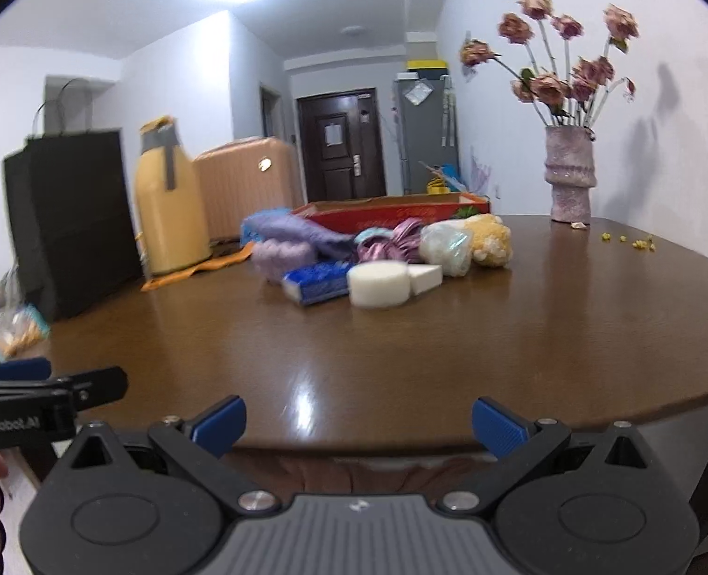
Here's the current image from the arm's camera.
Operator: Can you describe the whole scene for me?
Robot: An open gripper with blue pads faces a glossy brown table in a room with white walls. A mixed group of small items sits on the table, with bags and a vase around them. A dark door and a grey refrigerator are in the background.
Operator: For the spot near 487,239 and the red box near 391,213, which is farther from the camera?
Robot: The red box.
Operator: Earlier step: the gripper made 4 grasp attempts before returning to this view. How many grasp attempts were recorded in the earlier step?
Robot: 4 grasp attempts
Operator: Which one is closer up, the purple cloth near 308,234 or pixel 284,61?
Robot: The purple cloth near 308,234.
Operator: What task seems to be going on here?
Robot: The gripper seems to be getting ready to handle the small items grouped on the table.
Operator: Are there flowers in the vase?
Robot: Yes, there are flowers in the vase.
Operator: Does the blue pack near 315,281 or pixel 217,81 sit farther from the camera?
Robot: Pixel 217,81.
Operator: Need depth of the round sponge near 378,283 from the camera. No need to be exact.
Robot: Roughly 0.32 m.
